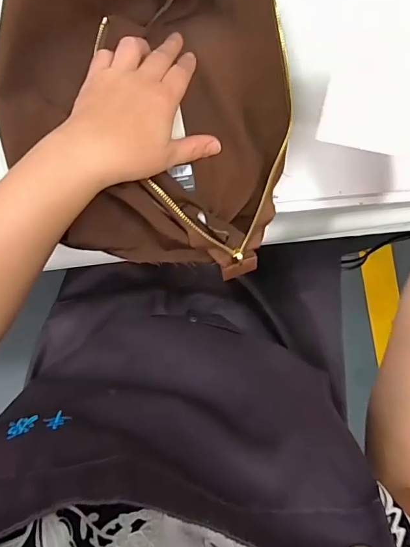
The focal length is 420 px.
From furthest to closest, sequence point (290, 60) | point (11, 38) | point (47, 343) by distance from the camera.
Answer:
point (47, 343) > point (290, 60) > point (11, 38)

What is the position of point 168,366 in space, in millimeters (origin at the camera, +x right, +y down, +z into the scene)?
(-32, 75, 348)

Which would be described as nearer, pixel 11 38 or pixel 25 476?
pixel 25 476

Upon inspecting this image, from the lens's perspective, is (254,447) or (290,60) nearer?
(254,447)

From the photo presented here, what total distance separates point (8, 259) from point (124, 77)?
171 mm

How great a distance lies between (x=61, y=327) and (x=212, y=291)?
230 mm

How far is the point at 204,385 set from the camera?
319 mm

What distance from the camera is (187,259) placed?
38.8cm

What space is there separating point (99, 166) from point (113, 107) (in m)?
0.052

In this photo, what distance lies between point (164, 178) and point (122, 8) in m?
0.157

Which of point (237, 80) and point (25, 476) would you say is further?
point (237, 80)

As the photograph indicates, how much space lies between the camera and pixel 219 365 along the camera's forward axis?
0.338m

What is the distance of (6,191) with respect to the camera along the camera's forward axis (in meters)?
0.279

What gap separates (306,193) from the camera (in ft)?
1.288

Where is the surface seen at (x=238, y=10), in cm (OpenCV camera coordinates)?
(3.0, -24.2, 36.7)

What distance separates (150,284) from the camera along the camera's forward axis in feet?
1.949

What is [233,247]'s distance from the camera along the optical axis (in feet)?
1.224

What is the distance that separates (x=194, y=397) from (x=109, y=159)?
18.3 centimetres

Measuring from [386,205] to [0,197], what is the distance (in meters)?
0.335

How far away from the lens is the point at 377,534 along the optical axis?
224 millimetres

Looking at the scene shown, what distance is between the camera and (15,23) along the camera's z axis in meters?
0.304

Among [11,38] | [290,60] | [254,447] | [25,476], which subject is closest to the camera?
[25,476]

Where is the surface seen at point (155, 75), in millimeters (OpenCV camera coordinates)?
(-42, -166, 335)
